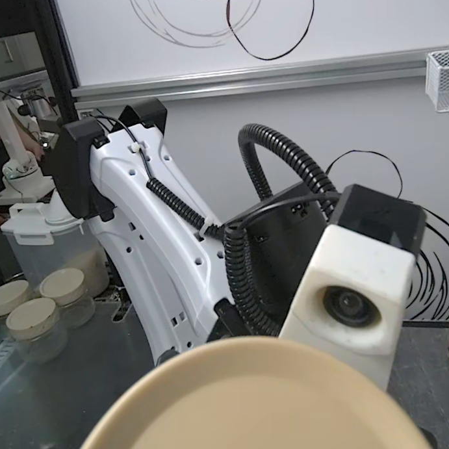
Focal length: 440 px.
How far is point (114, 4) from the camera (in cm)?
64.0
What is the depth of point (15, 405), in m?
0.685
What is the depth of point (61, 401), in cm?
67.9
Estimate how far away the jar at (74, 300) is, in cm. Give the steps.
Actual span ≈ 10.6 cm
Edge pixels: (53, 272), (89, 319)
Span in the image = √((89 - 53)² + (319 - 272)²) = 59 px
Depth = focal length × actual span / span in the image = 440 × 10.6 / 59 = 79.1 cm
